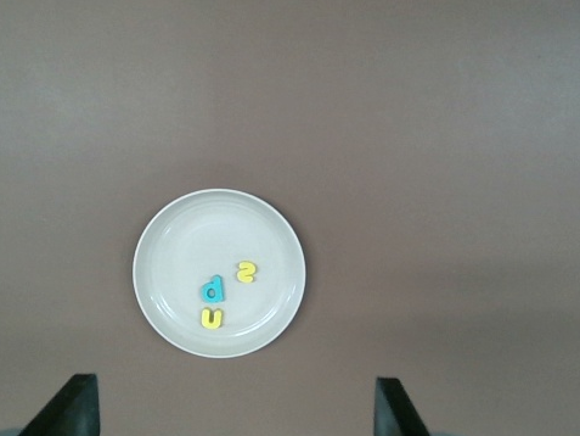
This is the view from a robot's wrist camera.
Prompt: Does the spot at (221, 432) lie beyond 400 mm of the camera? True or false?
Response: true

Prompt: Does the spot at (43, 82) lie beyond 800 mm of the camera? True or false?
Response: false

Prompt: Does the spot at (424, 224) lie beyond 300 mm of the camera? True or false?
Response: true

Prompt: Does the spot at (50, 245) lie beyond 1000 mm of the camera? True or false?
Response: false

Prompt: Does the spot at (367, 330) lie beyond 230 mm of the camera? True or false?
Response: true

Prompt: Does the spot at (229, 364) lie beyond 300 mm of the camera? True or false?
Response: true

